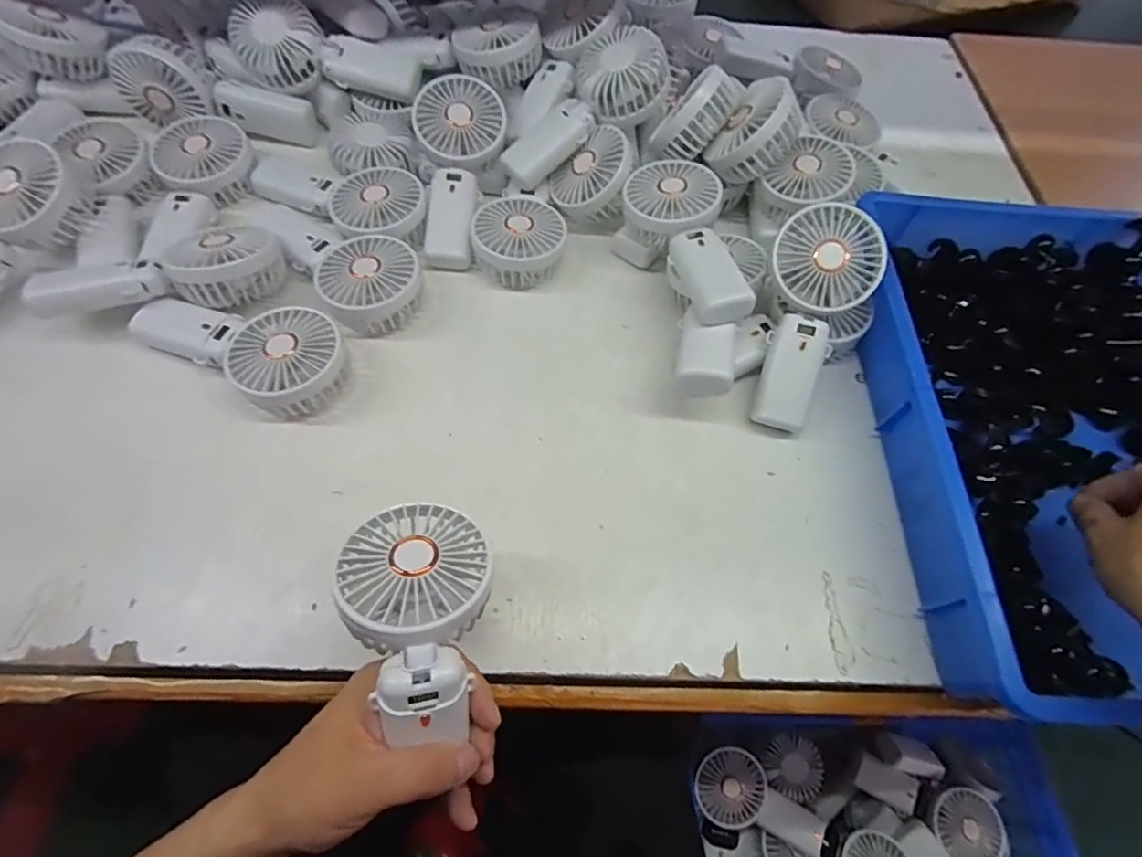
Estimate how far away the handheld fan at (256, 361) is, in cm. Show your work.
Edges: (148, 303), (330, 402)
True size: about 16.9 cm
Size in the image = sqrt((330 - 148)^2 + (402 - 303)^2) = 207 px
Focal length: about 550 px
Depth = focal length * true size / size in the image = 550 * 16.9 / 207 = 44.9 cm
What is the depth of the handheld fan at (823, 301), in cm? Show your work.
Edges: (848, 203), (778, 431)
True size: about 20.1 cm
Size in the image = sqrt((848 - 778)^2 + (431 - 203)^2) = 239 px
Depth = focal length * true size / size in the image = 550 * 20.1 / 239 = 46.3 cm
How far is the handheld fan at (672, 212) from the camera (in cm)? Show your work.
Edges: (621, 209), (722, 209)
True size: about 9.6 cm
Size in the image = 722 - 621 = 101 px
Depth = focal length * true size / size in the image = 550 * 9.6 / 101 = 52.3 cm
